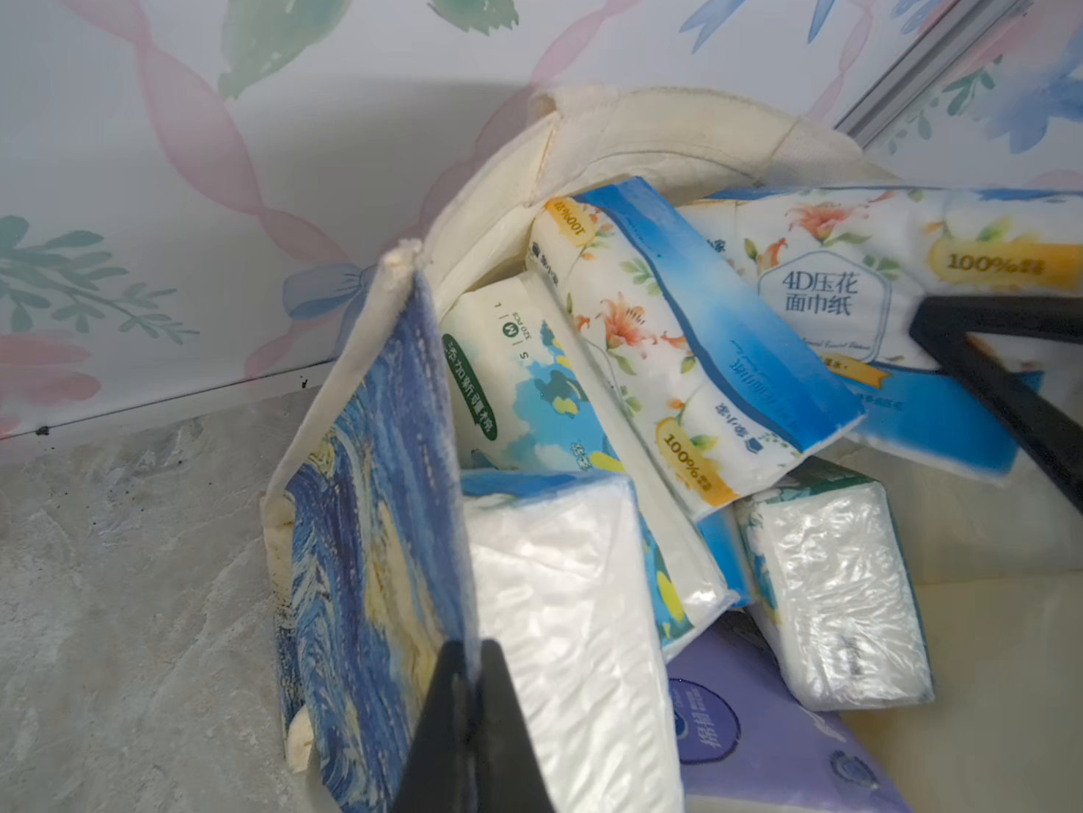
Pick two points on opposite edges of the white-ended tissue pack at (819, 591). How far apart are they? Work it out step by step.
True span: about 6.3 cm
Opposite edges: (757, 606), (906, 571)
Span in the image = sqrt((906 - 757)^2 + (606 - 571)^2) = 153 px
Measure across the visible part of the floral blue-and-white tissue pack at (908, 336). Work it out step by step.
True span: about 10.0 cm
Opposite edges: (906, 456), (912, 187)
Span in the image = sqrt((912 - 906)^2 + (456 - 187)^2) = 269 px
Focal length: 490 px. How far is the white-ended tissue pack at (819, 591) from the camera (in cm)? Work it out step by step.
Depth = focal length * true span / span in the image = 490 * 6.3 / 153 = 20.2 cm
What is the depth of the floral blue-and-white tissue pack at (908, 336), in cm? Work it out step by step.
Depth = focal length * true span / span in the image = 490 * 10.0 / 269 = 18.2 cm
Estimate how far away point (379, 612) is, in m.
0.14
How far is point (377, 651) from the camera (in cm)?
14.6
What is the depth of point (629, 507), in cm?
12.6
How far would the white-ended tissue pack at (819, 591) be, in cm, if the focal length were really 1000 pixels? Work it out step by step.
Depth = focal length * true span / span in the image = 1000 * 6.3 / 153 = 41.2 cm
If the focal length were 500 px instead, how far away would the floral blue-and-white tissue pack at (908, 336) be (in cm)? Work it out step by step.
Depth = focal length * true span / span in the image = 500 * 10.0 / 269 = 18.6 cm
